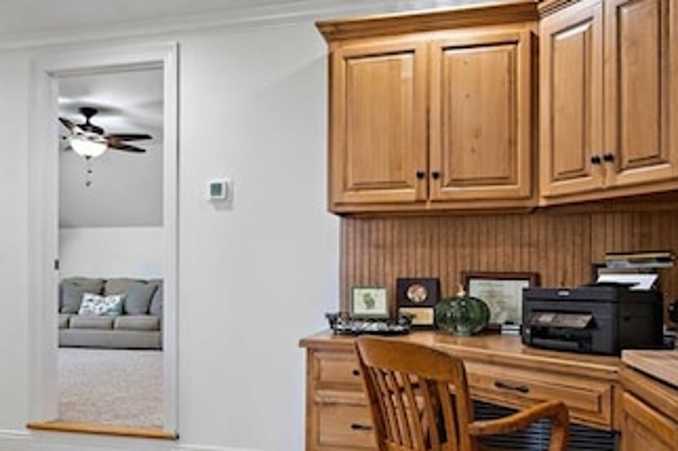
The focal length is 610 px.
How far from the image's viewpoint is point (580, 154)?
8.02 feet

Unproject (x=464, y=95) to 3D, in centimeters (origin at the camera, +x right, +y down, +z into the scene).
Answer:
(54, -55, 275)

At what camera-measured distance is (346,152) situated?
285 cm

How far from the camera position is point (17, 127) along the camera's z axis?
3.65 meters

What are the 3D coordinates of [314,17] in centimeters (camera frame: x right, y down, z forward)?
(-13, -107, 330)

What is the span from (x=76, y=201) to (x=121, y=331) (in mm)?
2204

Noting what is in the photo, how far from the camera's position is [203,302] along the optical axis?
11.0 ft

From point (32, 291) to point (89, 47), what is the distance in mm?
1480

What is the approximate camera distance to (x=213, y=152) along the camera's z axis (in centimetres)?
340

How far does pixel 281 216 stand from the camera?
3.29 m

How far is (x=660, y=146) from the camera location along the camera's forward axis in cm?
217

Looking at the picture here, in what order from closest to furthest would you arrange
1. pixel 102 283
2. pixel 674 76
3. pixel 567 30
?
pixel 674 76
pixel 567 30
pixel 102 283

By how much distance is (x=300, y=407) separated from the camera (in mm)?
3162

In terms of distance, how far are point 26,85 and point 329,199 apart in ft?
6.90

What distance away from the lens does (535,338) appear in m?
2.26

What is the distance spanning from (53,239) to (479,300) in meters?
2.58

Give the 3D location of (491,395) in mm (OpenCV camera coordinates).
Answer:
(544, 613, 2169)

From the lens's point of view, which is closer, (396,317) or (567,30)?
(567,30)

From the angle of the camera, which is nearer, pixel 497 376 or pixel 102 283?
pixel 497 376

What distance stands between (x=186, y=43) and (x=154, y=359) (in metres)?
4.50

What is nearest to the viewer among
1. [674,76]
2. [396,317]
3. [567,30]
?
[674,76]

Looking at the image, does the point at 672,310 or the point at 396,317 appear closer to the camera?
the point at 672,310

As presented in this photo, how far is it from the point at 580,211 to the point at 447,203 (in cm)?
61
